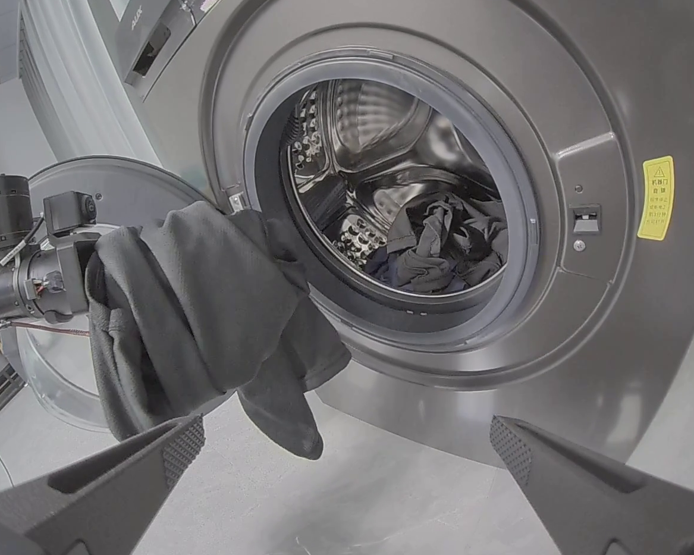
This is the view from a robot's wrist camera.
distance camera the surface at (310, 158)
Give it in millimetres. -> The surface at (310, 158) sits about 577 millimetres away.
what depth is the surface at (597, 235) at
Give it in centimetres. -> I'd say 17.7 centimetres.
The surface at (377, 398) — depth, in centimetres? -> I'd say 52.1 centimetres.
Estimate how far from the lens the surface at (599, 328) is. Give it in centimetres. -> Somewhere near 21.0 centimetres.
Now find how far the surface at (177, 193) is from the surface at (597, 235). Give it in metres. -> Approximately 0.435 metres.
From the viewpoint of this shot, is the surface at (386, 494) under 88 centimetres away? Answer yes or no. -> yes
